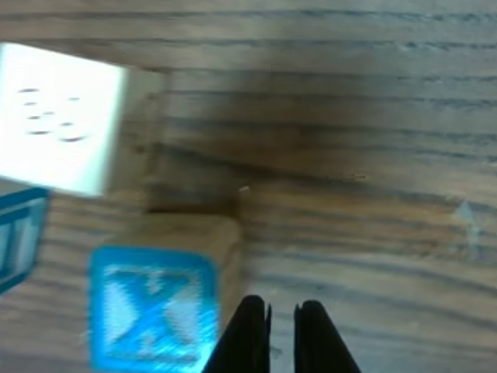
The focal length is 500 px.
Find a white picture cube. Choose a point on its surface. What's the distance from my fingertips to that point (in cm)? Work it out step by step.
Where the fingertips would meet: pixel (294, 325), depth ≈ 9.5 cm
White picture cube: pixel (74, 106), depth ≈ 11.0 cm
Forward = object depth - fingertip depth = 11.0 - 9.5 = 1.5 cm
Right of the fingertips ≈ -4.9 cm
Down from the fingertips ≈ -4.3 cm
Total distance = √(forward² + right² + down²) = √(1.5² + (-4.9)² + (-4.3)²) = 6.7 cm
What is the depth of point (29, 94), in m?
0.11
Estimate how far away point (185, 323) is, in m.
0.11
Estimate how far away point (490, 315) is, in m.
0.14
